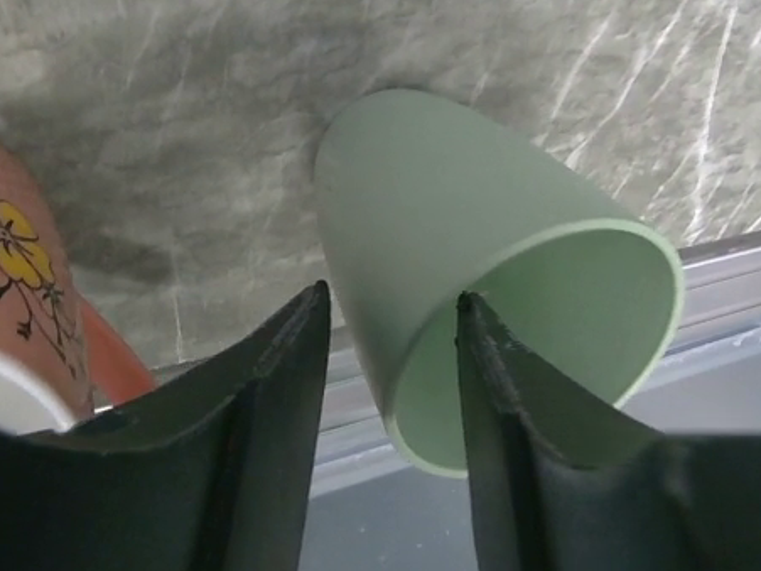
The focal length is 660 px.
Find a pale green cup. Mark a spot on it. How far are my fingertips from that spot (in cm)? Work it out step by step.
Where the fingertips would meet: pixel (393, 302), depth ≈ 14.9 cm
Pale green cup: pixel (439, 203), depth ≈ 14.4 cm
Ahead = object depth - fingertip depth = 14.4 - 14.9 = -0.5 cm
Right of the fingertips ≈ 1.0 cm
Down from the fingertips ≈ -2.2 cm
Straight-line distance = √(ahead² + right² + down²) = √((-0.5)² + 1.0² + (-2.2)²) = 2.5 cm
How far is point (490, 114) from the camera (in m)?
0.24
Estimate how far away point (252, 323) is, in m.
0.25
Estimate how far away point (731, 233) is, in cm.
34.4
